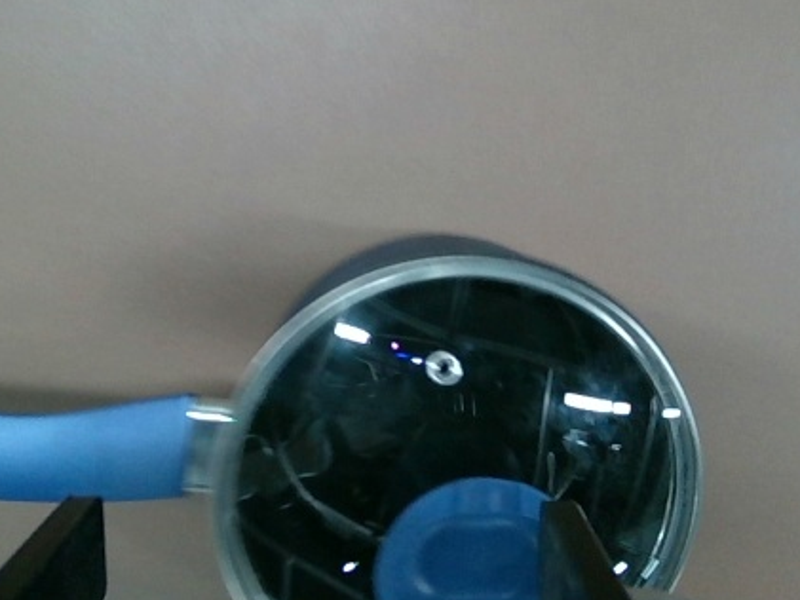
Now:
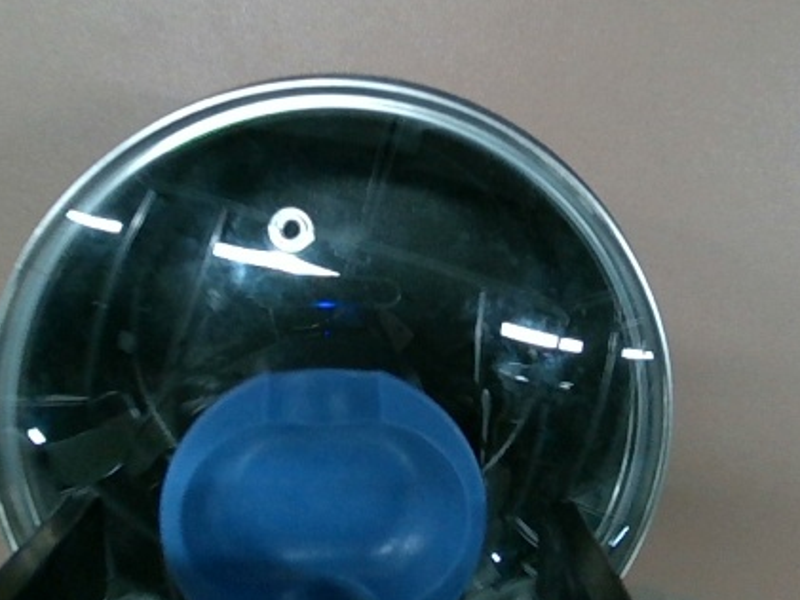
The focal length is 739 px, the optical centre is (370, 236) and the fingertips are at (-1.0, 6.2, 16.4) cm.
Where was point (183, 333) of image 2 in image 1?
[359, 431]
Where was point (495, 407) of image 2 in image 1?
[559, 466]
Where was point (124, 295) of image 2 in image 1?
[308, 401]
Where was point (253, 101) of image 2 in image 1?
[400, 270]
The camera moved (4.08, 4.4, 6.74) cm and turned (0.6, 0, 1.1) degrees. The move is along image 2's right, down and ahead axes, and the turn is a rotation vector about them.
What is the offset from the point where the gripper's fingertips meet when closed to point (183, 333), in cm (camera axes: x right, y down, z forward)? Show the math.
Same point in image 1: (359, 431)
Lens distortion: small
Corrected for the turn = (359, 431) rotated by (-0.6, 0, -1.1) degrees = (363, 439)
Parallax in x = 363 - 183 = 180 px
Pixels from centre = 363 - 370 = -7 px
Depth = (focal length · move right - pixels from centre · move ahead) / parallax = (739 · 4.08 - (-7) · 6.74) / 180 = (3015.12 - (-47.18)) / 180 = 3062.3 / 180 = 17.0 cm
Right of the camera = (x - centre x) · depth / focal length = (183 - 370) · 17.0 / 739 = -4.3 cm
Down from the camera = (y - centre y) · depth / focal length = (333 - 236) · 17.0 / 739 = 2.2 cm
From the fingertips = (right, down, depth) - fingertips = (-4.3, 2.2, 17.0) - (-1.0, 6.2, 16.4) = (-3.3, -4.0, 0.6) cm
Would the fingertips close on that exact spot? no
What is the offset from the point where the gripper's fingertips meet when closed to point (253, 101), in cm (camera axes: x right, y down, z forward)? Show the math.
Same point in image 1: (400, 270)
Lens distortion: small
Corrected for the turn = (400, 270) rotated by (-0.6, 0, -1.1) degrees = (401, 277)
Parallax in y = 277 - 101 = 176 px
Pixels from centre = 277 - 236 = 41 px
Depth = (focal length · move down - pixels from centre · move ahead) / parallax = (739 · 4.4 - 41 · 6.74) / 176 = (3251.6 - 276.34) / 176 = 2975.26 / 176 = 16.9 cm
Right of the camera = (x - centre x) · depth / focal length = (253 - 370) · 16.9 / 739 = -2.7 cm
Down from the camera = (y - centre y) · depth / focal length = (101 - 236) · 16.9 / 739 = -3.1 cm
From the fingertips = (right, down, depth) - fingertips = (-2.7, -3.1, 16.9) - (-1.0, 6.2, 16.4) = (-1.7, -9.3, 0.5) cm
Would the fingertips close on that exact spot? no
